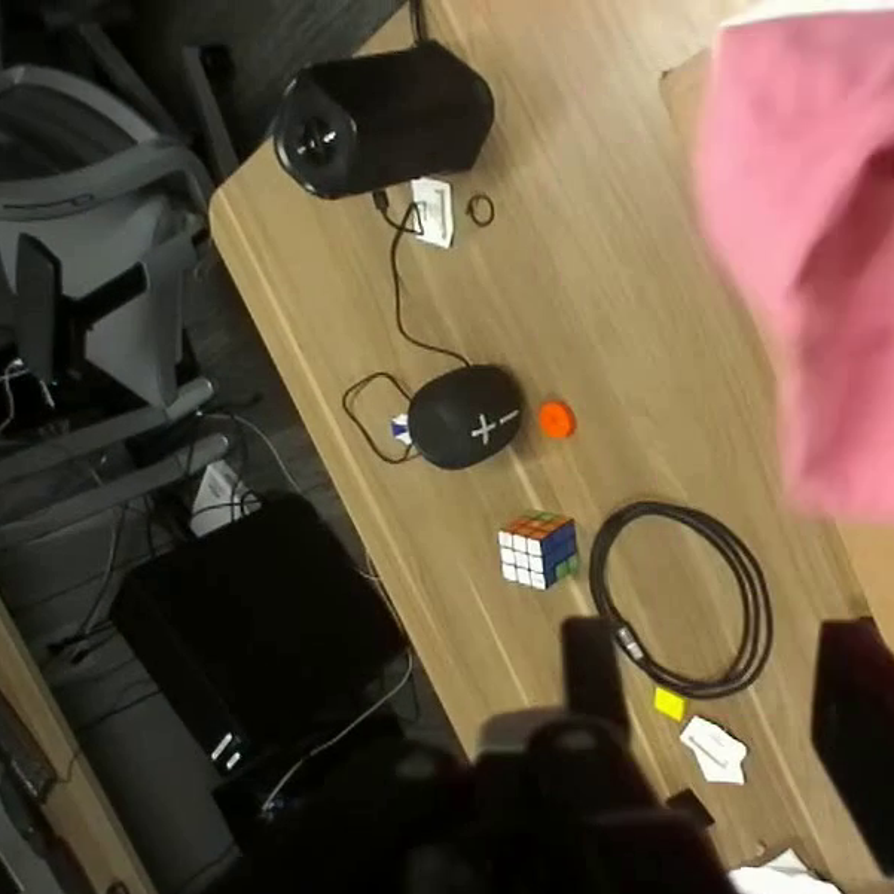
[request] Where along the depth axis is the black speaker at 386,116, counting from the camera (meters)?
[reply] Approx. 0.919 m
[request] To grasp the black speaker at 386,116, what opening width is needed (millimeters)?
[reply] Approx. 108 mm
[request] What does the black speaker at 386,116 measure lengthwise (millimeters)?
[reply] Approx. 201 mm
